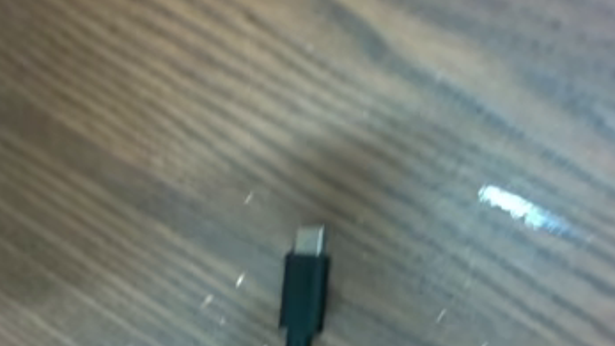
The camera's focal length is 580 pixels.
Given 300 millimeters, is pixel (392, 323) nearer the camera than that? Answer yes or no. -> yes
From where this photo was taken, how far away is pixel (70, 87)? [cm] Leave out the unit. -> 16.3
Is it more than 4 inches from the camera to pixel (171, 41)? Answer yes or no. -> yes
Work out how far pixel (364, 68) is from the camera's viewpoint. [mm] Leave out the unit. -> 157
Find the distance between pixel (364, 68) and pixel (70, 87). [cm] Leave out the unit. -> 8.4
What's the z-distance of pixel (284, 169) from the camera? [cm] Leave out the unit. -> 15.6
